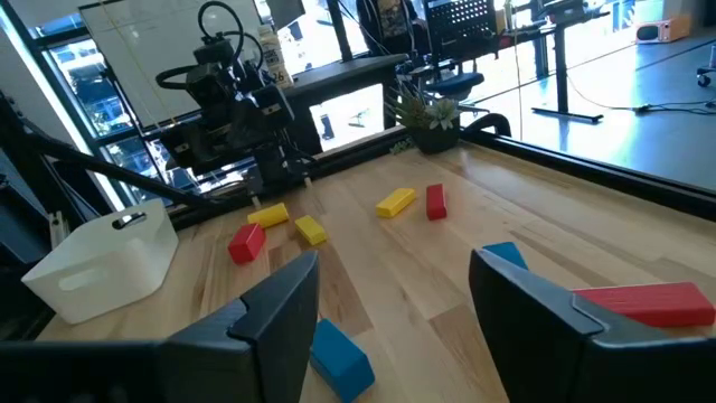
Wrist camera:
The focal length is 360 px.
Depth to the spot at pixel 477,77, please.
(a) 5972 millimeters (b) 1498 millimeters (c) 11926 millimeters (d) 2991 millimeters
d
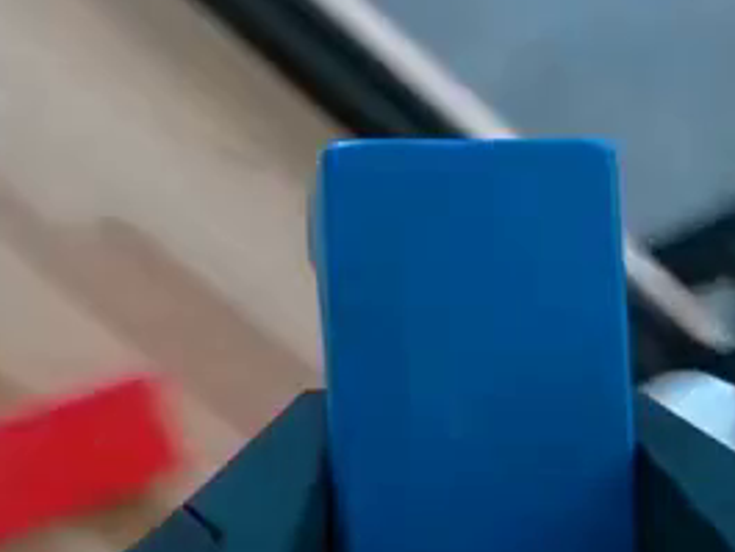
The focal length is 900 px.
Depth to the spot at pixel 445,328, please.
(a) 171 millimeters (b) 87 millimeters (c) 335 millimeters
b
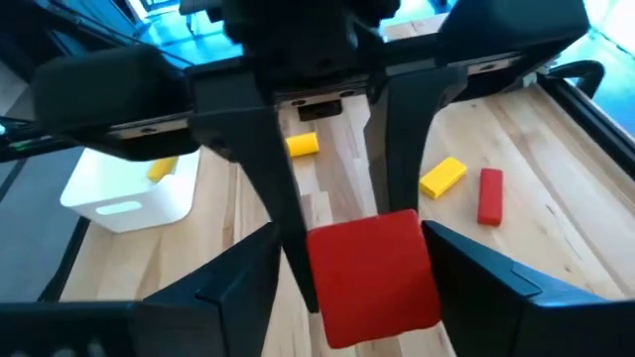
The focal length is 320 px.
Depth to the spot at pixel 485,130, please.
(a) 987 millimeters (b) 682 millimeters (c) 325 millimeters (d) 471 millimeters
d
